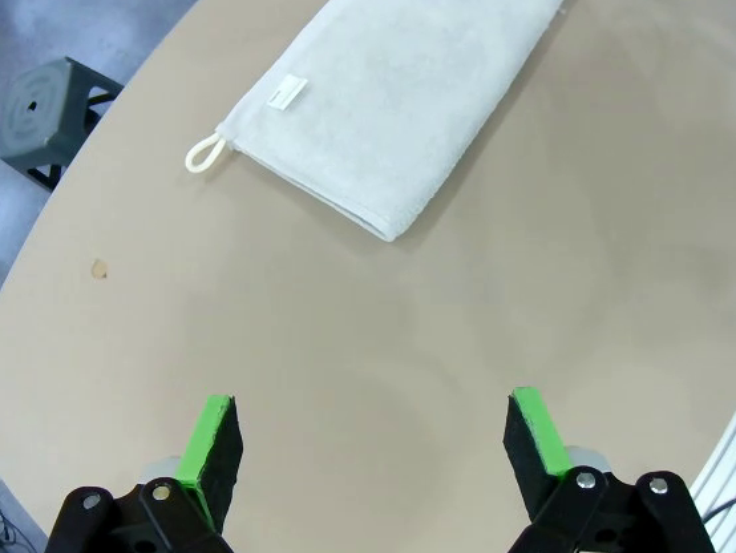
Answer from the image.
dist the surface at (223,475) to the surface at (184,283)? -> 26.6 centimeters.
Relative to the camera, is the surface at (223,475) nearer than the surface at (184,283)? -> Yes.
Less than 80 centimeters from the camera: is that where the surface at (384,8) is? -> Yes.
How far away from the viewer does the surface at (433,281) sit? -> 33.5 centimeters.
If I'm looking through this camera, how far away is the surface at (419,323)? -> 33.3 centimeters.
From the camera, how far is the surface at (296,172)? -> 35.6 centimeters.
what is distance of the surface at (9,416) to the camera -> 36.3 centimeters.
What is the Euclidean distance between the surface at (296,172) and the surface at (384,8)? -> 16.5 centimeters.
